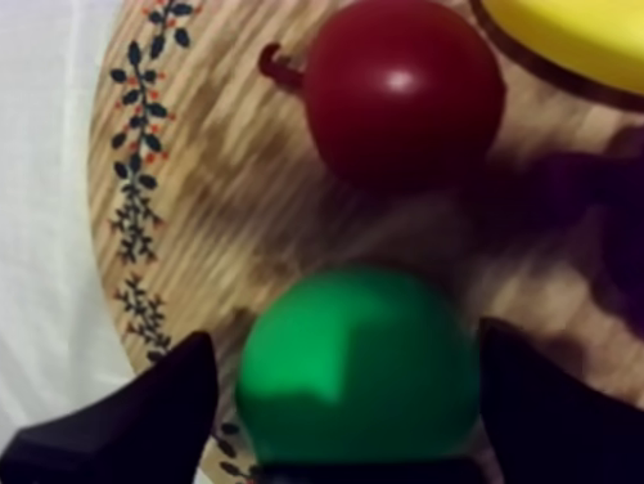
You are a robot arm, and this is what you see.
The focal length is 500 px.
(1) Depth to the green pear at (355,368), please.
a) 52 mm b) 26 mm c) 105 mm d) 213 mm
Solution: c
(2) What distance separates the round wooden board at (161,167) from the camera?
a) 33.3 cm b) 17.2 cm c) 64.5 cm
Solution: b
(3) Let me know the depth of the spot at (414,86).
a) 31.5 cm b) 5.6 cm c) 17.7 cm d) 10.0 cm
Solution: d
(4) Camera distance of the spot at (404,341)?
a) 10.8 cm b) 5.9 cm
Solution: a
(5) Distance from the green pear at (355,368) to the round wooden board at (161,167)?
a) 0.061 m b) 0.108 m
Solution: b
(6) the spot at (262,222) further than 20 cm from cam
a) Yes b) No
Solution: b
